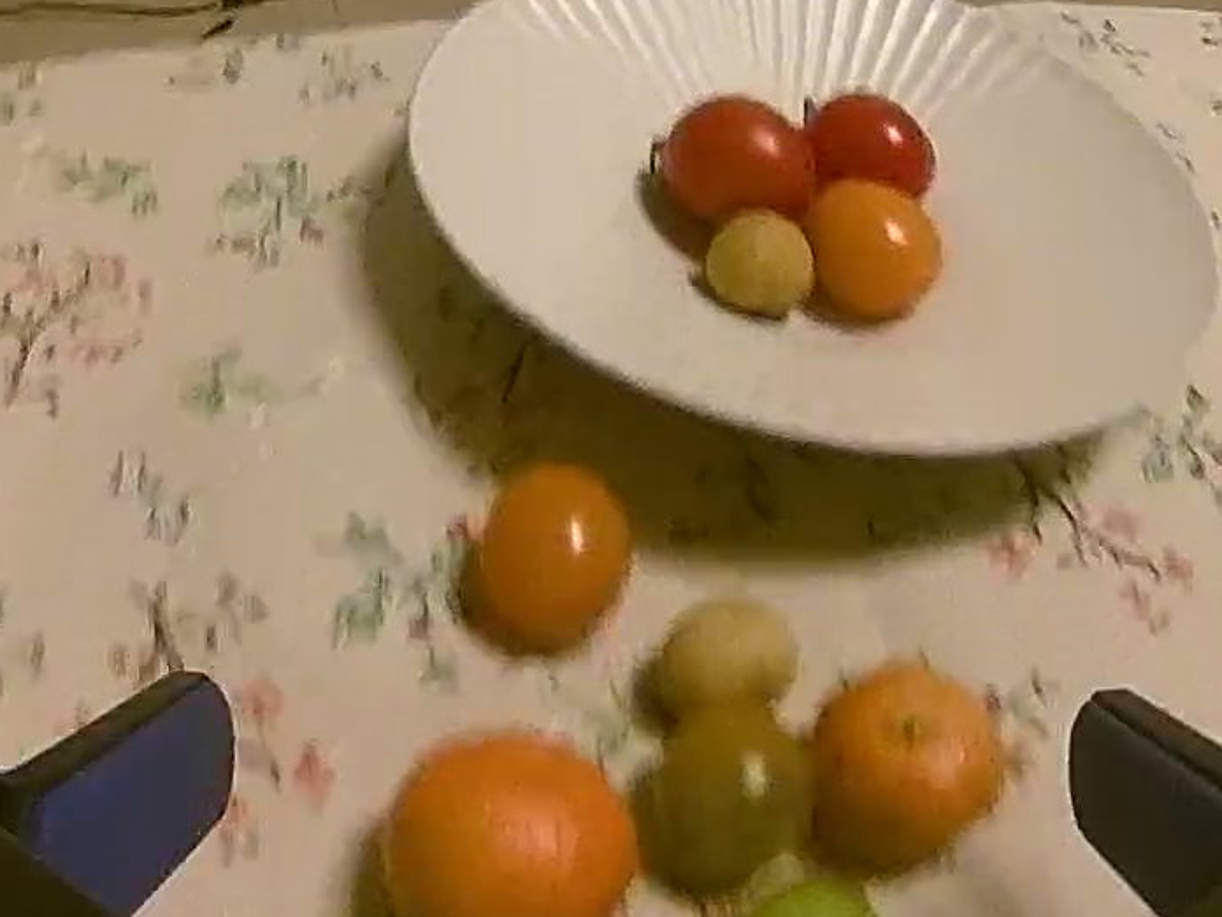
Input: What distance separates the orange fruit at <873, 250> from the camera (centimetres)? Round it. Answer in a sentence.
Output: The camera is 32 centimeters from the orange fruit at <873, 250>.
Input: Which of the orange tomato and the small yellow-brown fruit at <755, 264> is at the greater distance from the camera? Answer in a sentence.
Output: The small yellow-brown fruit is further away.
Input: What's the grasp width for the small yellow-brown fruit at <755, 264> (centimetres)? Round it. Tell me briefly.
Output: About 3 centimeters.
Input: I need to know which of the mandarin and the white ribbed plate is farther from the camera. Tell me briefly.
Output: The white ribbed plate, I'd say.
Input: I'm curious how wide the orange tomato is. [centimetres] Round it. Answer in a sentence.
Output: It's about 3 centimeters across.
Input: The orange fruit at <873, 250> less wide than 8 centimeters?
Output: yes
